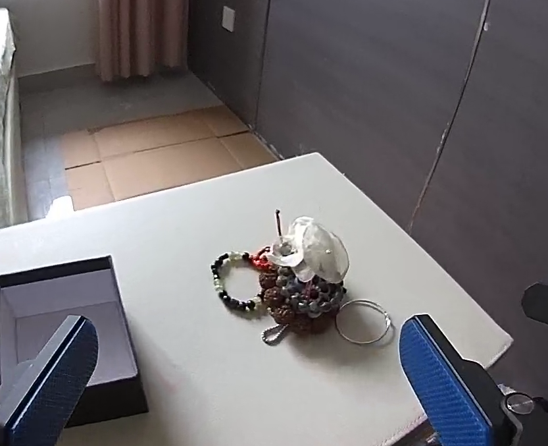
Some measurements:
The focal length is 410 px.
* **greater camera distance (the open black box, pixel (381, 38)):** Pixel (381, 38)
* **white table position in the image:** (243, 438)
* **Euclidean distance pixel (145, 414) to pixel (118, 370):** 42 millimeters
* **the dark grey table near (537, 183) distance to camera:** Not in frame
